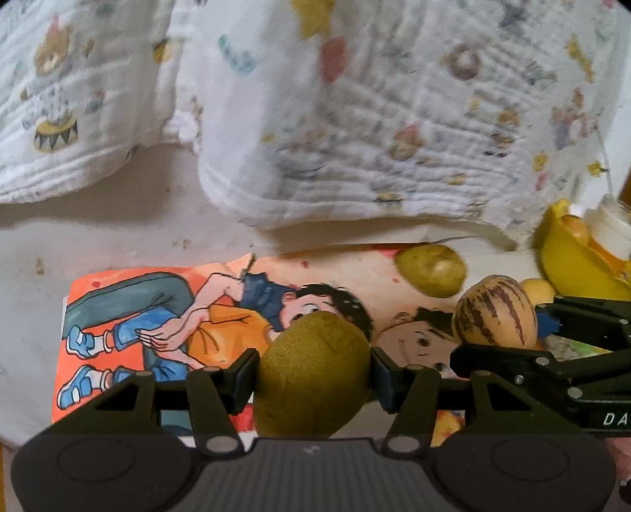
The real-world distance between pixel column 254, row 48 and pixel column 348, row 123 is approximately 79 mm.
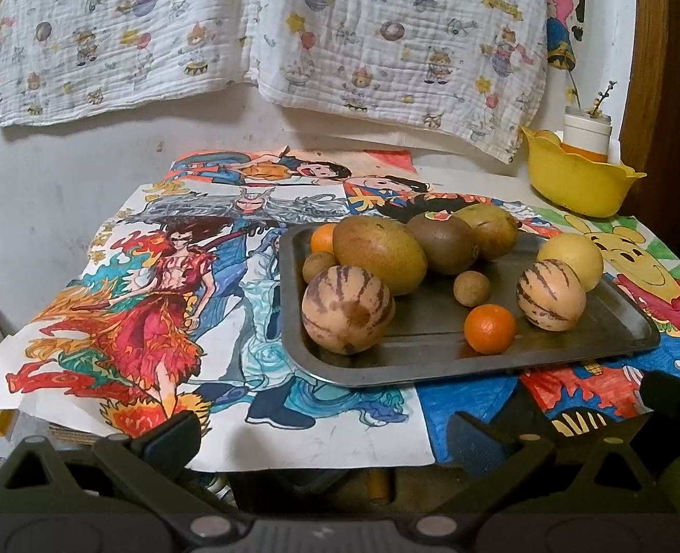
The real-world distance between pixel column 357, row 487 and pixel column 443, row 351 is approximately 108 mm.
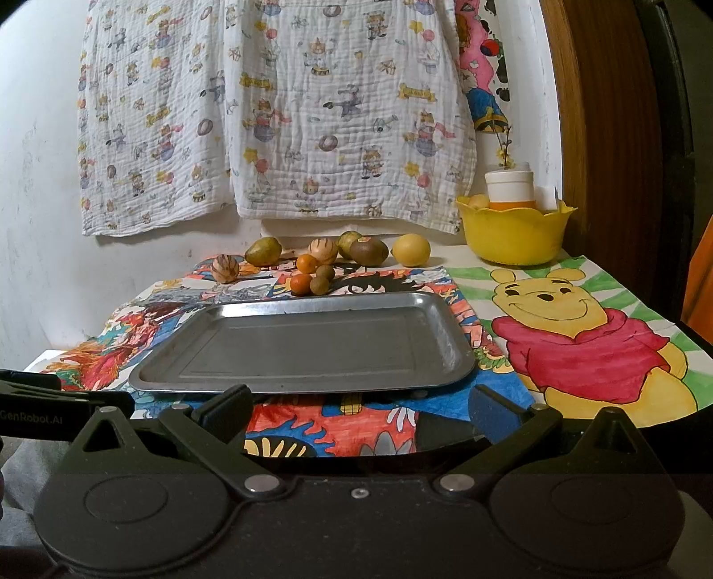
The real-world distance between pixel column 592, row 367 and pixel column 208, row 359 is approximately 368 mm.
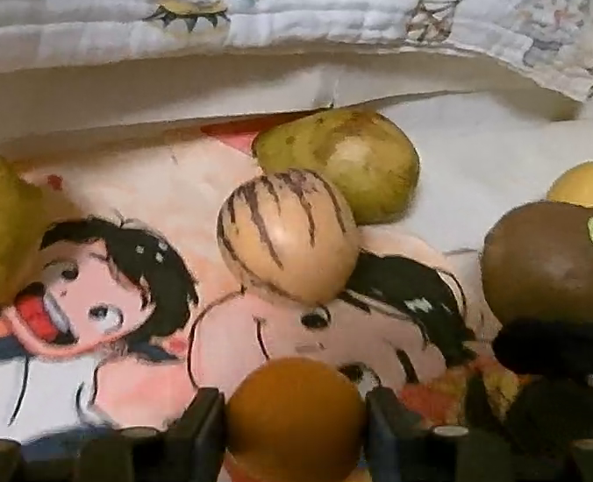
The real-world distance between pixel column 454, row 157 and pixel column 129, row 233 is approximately 191 mm.
